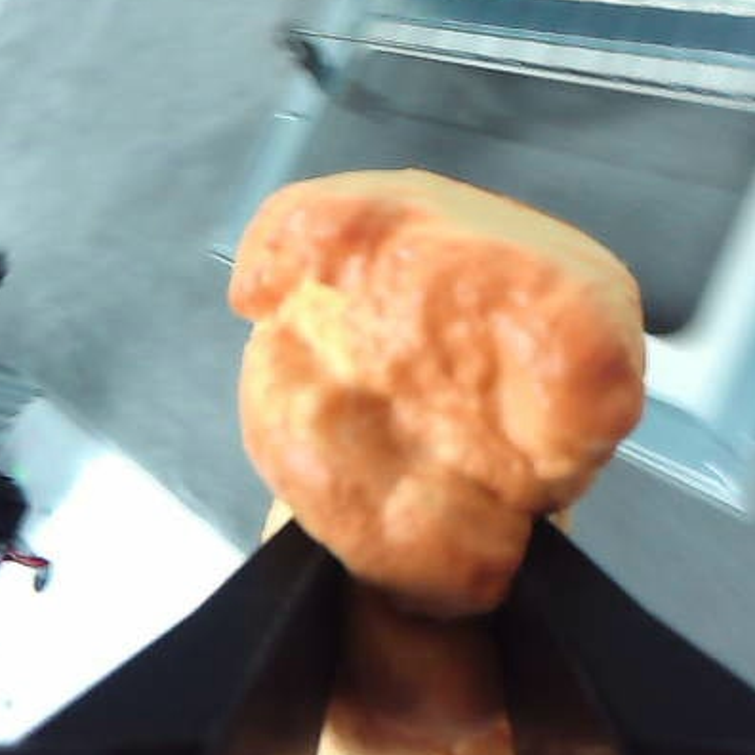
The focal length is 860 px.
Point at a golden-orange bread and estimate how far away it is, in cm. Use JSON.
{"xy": [441, 378], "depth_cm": 9.1}
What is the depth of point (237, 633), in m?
0.082
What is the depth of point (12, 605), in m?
0.515
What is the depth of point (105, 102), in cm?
63.7
